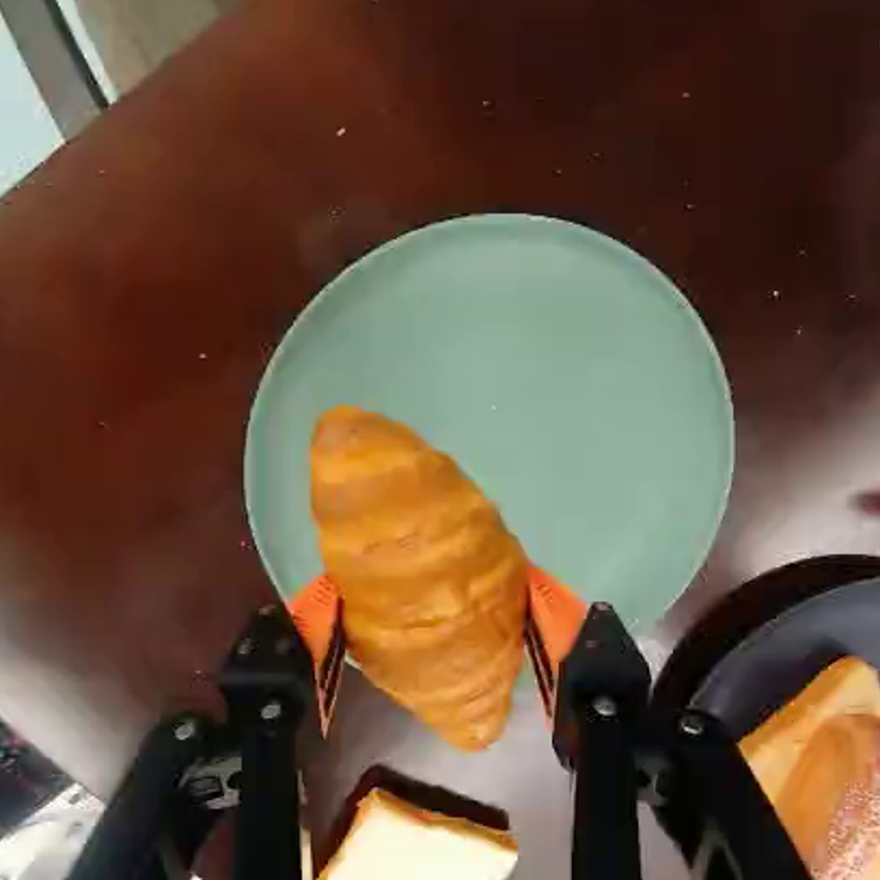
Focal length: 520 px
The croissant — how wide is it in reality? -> about 5.9 centimeters
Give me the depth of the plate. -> about 27.5 centimeters
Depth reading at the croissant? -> about 15.2 centimeters
